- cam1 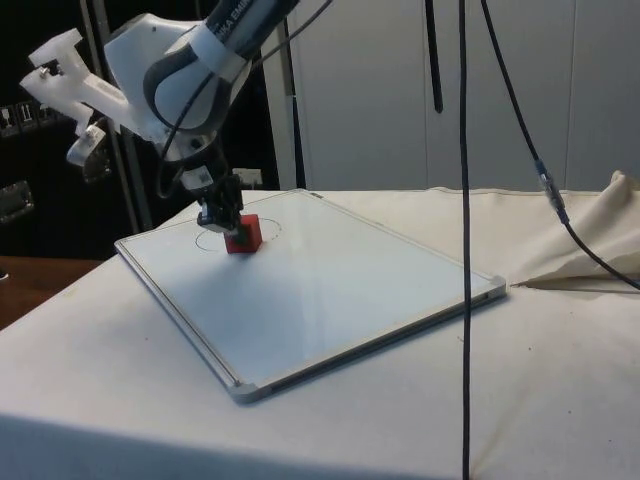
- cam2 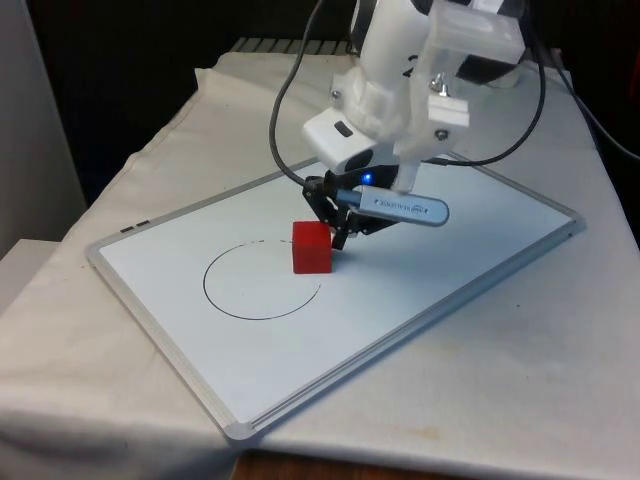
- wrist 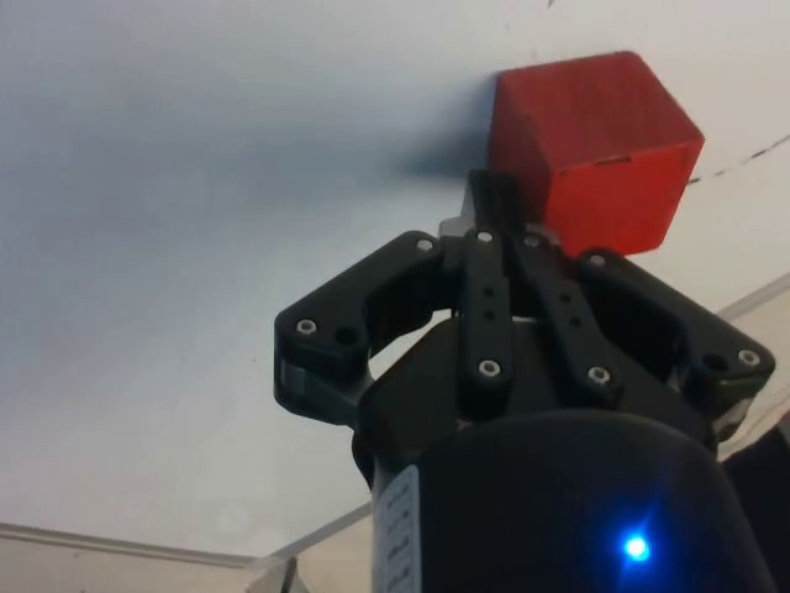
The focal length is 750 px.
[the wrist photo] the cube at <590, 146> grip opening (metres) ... 0.070
